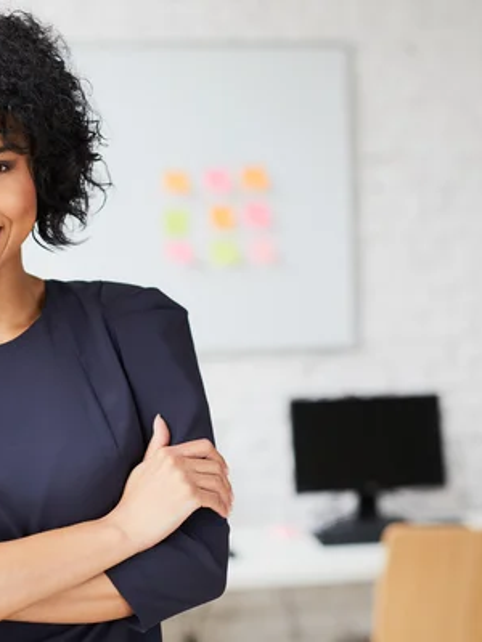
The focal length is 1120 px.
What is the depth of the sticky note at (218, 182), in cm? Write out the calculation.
Edge pixels: (204, 180), (231, 180)
Real size ≈ 9.3 cm
Apparent size = 231 − 204 = 27 px
Distance = focal length × real size / apparent size = 1120 × 9.3 / 27 = 385.8 cm
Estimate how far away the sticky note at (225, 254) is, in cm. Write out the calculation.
Edge pixels: (209, 254), (241, 254)
Real size ≈ 10.7 cm
Apparent size = 241 − 209 = 32 px
Distance = focal length × real size / apparent size = 1120 × 10.7 / 32 = 374.5 cm
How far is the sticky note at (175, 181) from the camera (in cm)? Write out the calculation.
Edge pixels: (163, 182), (190, 182)
Real size ≈ 8.8 cm
Apparent size = 190 − 163 = 27 px
Distance = focal length × real size / apparent size = 1120 × 8.8 / 27 = 365.0 cm
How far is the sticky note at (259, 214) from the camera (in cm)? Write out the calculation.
Edge pixels: (243, 215), (271, 215)
Real size ≈ 9.3 cm
Apparent size = 271 − 243 = 28 px
Distance = focal length × real size / apparent size = 1120 × 9.3 / 28 = 372.0 cm
